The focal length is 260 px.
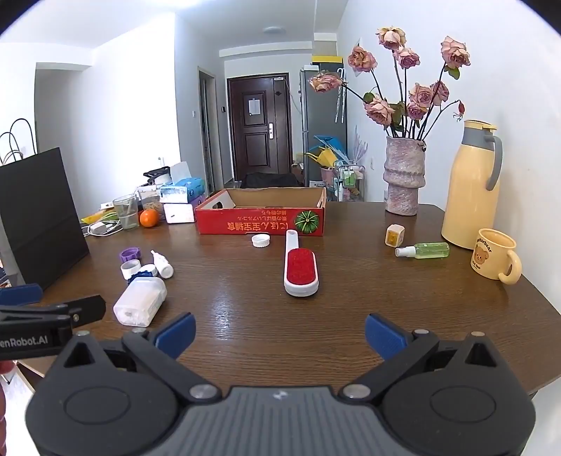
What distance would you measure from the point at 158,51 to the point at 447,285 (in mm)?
3478

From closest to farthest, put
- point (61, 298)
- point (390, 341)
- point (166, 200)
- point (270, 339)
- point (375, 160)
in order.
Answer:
1. point (390, 341)
2. point (270, 339)
3. point (61, 298)
4. point (166, 200)
5. point (375, 160)

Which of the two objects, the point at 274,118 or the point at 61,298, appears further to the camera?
the point at 274,118

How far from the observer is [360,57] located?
49.4cm

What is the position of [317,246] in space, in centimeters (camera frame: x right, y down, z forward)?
(7.8, -1.4, 57.4)

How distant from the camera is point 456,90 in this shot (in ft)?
2.120

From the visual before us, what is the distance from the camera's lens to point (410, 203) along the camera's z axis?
0.727m

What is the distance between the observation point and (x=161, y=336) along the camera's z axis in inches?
3.67

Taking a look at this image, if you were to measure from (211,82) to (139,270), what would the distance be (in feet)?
14.190

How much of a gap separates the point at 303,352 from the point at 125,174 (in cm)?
347.8

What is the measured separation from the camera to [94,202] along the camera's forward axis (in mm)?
3060

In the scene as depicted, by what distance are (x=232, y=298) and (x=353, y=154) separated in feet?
8.781

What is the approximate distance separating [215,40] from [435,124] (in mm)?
4100

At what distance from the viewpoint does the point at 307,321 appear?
0.363m

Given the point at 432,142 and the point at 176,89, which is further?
the point at 176,89

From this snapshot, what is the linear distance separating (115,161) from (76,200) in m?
1.109

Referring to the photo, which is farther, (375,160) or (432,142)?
(375,160)

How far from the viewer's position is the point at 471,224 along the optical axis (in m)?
0.498

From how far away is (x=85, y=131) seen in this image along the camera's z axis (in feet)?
8.452

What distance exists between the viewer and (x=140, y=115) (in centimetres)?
250.9

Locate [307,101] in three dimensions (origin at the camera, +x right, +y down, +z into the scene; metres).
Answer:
(0.315, -1.863, 2.822)

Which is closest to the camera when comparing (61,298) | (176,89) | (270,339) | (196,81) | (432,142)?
(270,339)

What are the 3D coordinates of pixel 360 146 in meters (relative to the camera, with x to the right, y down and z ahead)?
(0.766, -1.028, 2.296)
